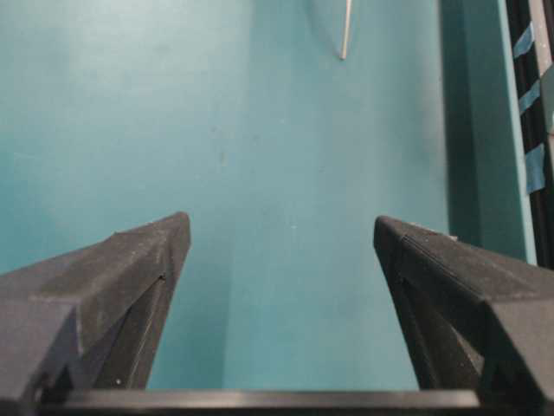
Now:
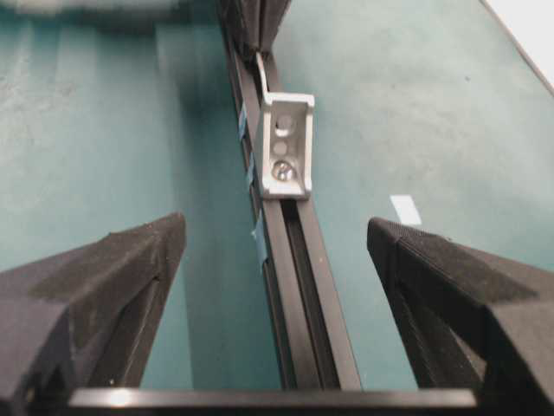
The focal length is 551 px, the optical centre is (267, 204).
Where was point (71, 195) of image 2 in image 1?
[346, 90]
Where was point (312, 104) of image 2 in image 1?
out of view
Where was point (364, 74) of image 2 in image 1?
out of view
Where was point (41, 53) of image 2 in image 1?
out of view
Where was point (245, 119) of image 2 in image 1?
[532, 40]
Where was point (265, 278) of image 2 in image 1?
[535, 207]
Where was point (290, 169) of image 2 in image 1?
out of view
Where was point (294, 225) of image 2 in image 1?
out of view
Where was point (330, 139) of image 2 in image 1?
out of view
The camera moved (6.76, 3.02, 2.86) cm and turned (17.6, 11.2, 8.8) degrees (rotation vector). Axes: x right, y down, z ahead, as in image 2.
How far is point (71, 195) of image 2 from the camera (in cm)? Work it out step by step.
Match in image 1: (346, 90)
Lens distortion: small
With the camera's turn undone = (346, 90) rotated by (-17.6, -11.2, -8.8) degrees = (232, 259)
Parallax in x = 232 − 71 = 161 px
Pixels from centre = 232 − 267 = -35 px
Depth = (focal length × move right − pixels from centre × move ahead) / parallax = (551 × 6.76 − (-35) × 2.86) / 161 = (3724.76 − (-100.1)) / 161 = 3824.86 / 161 = 23.8 cm
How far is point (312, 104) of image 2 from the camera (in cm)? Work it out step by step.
Match in image 1: out of view, so can't triangulate
Depth ≈ 20.3 cm
